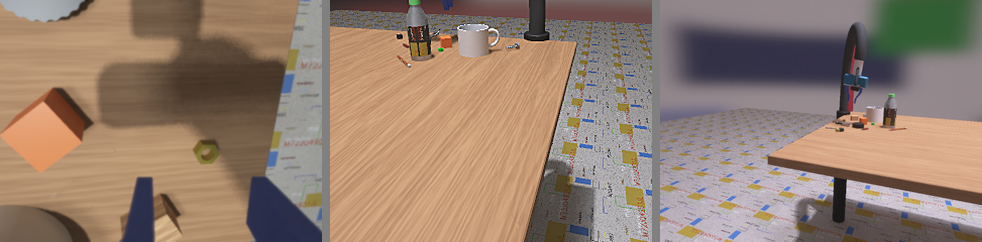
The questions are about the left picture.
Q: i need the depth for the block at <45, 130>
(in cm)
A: 14.8 centimetres
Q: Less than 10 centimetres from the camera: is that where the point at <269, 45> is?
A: no
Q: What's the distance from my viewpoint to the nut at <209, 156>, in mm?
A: 209 millimetres
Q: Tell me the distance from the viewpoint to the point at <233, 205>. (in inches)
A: 9.3 inches
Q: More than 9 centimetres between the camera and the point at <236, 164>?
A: yes
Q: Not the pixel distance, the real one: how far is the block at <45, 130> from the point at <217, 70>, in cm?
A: 11.8 centimetres
